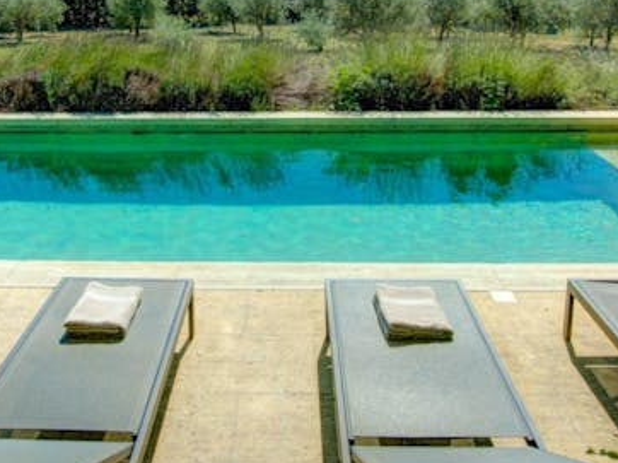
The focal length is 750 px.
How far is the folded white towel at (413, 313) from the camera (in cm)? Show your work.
Edges: (376, 313), (445, 313)
Real size ≈ 30.2 cm
Apparent size = 445 - 376 = 69 px
Depth = focal length * real size / apparent size = 750 * 30.2 / 69 = 328.3 cm
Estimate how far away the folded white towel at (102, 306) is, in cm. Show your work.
Edges: (64, 331), (141, 287)
Real size ≈ 39.4 cm
Apparent size = sqrt((141 - 64)^2 + (331 - 287)^2) = 89 px
Depth = focal length * real size / apparent size = 750 * 39.4 / 89 = 332.0 cm
